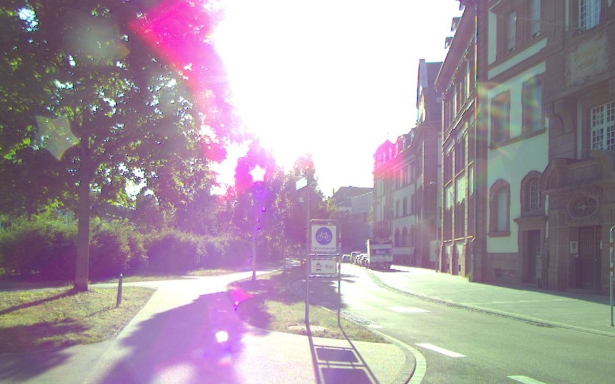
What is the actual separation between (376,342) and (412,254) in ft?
211

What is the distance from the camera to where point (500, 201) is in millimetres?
28892

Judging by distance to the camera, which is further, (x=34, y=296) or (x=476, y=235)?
(x=476, y=235)

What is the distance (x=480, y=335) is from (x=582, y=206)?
45.6 ft

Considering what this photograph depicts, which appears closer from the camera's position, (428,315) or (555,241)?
(428,315)

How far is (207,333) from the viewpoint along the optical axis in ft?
27.8

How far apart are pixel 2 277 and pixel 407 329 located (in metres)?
15.0

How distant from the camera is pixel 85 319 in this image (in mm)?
9293

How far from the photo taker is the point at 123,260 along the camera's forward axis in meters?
25.6

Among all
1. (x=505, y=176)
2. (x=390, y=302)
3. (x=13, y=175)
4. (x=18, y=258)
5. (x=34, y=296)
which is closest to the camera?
(x=34, y=296)

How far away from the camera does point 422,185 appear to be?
62.6m

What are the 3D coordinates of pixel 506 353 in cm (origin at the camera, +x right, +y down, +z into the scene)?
(295, 233, 841)

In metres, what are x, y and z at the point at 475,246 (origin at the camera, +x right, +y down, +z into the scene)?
(8.73, 2.82, 29.90)

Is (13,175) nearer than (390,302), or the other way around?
(13,175)

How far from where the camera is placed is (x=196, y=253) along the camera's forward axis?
116 feet

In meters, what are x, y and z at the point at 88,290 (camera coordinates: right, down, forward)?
(-6.06, 2.59, 14.59)

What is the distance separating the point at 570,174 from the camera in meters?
22.6

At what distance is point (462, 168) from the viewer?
37.4 m

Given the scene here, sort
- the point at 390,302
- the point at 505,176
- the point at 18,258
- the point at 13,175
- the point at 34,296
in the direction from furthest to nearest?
the point at 505,176
the point at 18,258
the point at 390,302
the point at 13,175
the point at 34,296

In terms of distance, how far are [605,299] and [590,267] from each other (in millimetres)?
5378

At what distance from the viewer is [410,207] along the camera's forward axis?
248 feet

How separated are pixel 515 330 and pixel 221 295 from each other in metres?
7.69

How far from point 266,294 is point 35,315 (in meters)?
7.80
